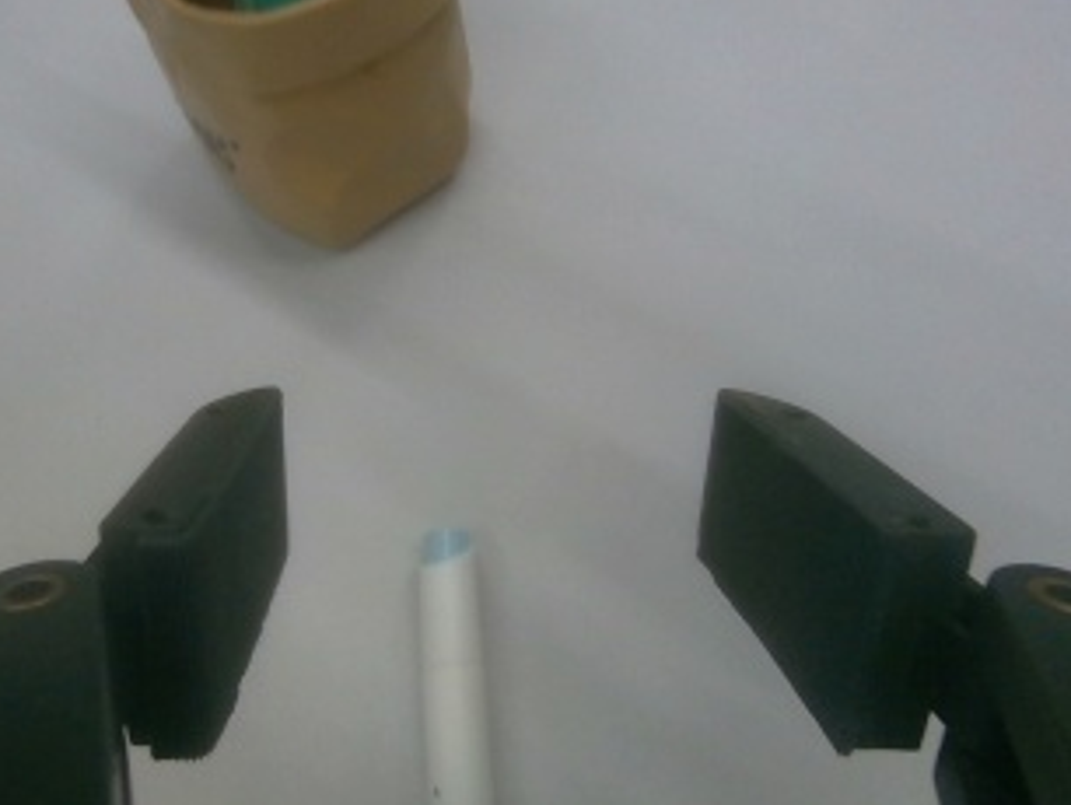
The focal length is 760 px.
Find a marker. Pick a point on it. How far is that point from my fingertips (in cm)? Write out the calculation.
Where the fingertips would meet: at (486, 433), depth ≈ 11.2 cm
Marker: at (456, 712), depth ≈ 14.8 cm
Ahead = object depth - fingertip depth = 14.8 - 11.2 = 3.6 cm
Right of the fingertips ≈ -0.3 cm
Down from the fingertips ≈ 5.7 cm
Distance = √(ahead² + right² + down²) = √(3.6² + (-0.3)² + 5.7²) = 6.7 cm
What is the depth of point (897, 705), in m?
0.069
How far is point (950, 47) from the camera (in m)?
0.219
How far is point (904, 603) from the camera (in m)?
0.067
